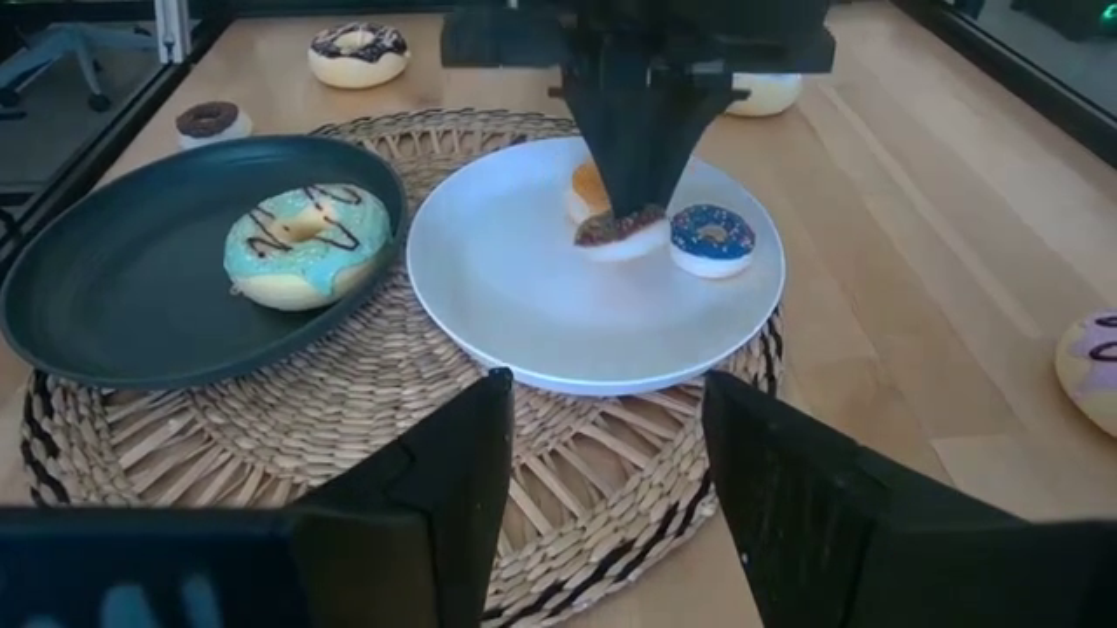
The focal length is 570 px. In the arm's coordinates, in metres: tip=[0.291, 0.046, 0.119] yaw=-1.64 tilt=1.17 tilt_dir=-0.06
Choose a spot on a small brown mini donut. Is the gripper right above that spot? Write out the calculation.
Small brown mini donut: pixel (206, 119)
Spot straight below the gripper: (598, 626)
Gap right in the image ≈ -0.269 m
Gap up in the image ≈ 0.320 m
Image right, in the arm's axes = (cos(yaw), sin(yaw)) = (cos(-1.64), sin(-1.64)) = (-0.069, -0.998)
Image up, in the arm's axes = (-sin(yaw), cos(yaw)) = (0.998, -0.069)
Move = gap right * image right + gap up * image up = -0.269 * (-0.069, -0.998) + 0.320 * (0.998, -0.069) = (0.338, 0.246) m
Goal = tip + move = (0.291, 0.046) + (0.338, 0.246) = (0.629, 0.292) m
Distance to move = sqrt(0.338^2 + 0.246^2) = 0.418 m
Lined up (within 0.02 m)? 0.418 >= 0.02, so no
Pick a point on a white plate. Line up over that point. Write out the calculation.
White plate: pixel (599, 328)
Spot straight below the gripper: (598, 626)
Gap right in the image ≈ 0.005 m
Gap up in the image ≈ 0.132 m
Image right, in the arm's axes = (cos(yaw), sin(yaw)) = (cos(-1.64), sin(-1.64)) = (-0.069, -0.998)
Image up, in the arm's axes = (-sin(yaw), cos(yaw)) = (0.998, -0.069)
Move = gap right * image right + gap up * image up = 0.005 * (-0.069, -0.998) + 0.132 * (0.998, -0.069) = (0.131, -0.014) m
Goal = tip + move = (0.291, 0.046) + (0.131, -0.014) = (0.422, 0.032) m
Distance to move = sqrt(0.131^2 + (-0.014)^2) = 0.132 m
Lined up before moving (within 0.02 m)? 0.132 >= 0.02, so no
